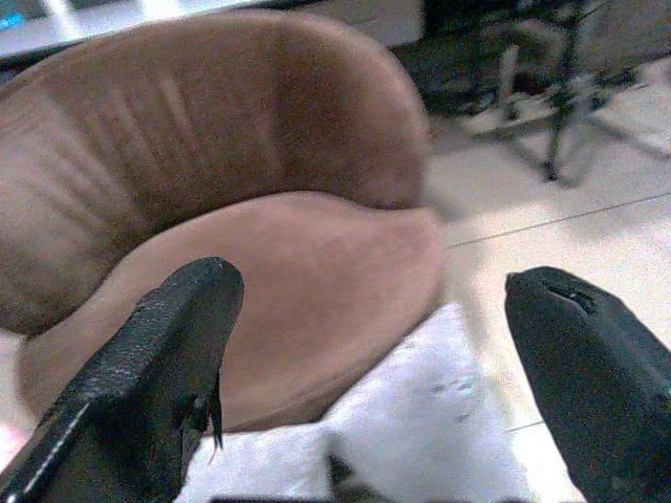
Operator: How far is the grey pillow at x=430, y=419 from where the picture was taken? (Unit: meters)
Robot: around 0.551 meters
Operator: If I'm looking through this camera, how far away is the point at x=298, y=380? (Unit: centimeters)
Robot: around 56.3 centimeters
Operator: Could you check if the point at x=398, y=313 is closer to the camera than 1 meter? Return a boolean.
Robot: true
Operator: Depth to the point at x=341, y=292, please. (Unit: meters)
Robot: around 0.649 meters
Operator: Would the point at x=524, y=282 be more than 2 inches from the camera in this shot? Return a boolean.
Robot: true
